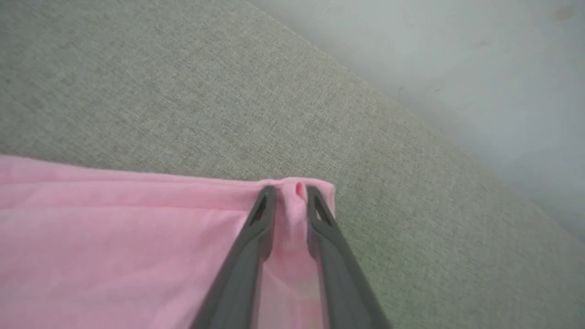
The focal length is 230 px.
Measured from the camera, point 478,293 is 126 mm away.
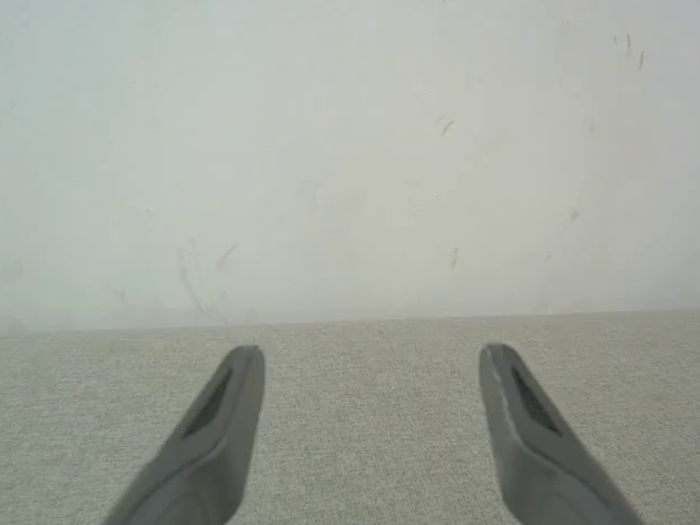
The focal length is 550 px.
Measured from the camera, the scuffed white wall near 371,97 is 471 mm away.
